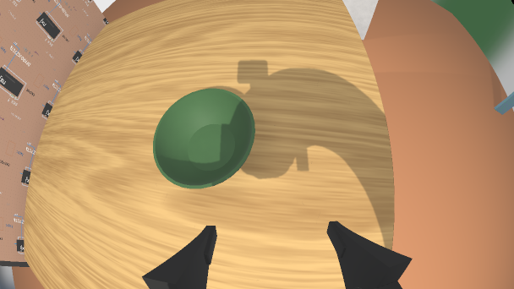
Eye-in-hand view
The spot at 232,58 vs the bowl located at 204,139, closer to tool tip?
The bowl located at 204,139.

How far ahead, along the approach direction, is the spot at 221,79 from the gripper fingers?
0.189 m.

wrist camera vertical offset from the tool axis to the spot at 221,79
0.097 m up.

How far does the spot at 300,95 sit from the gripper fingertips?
0.181 m.

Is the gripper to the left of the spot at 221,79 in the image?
No.

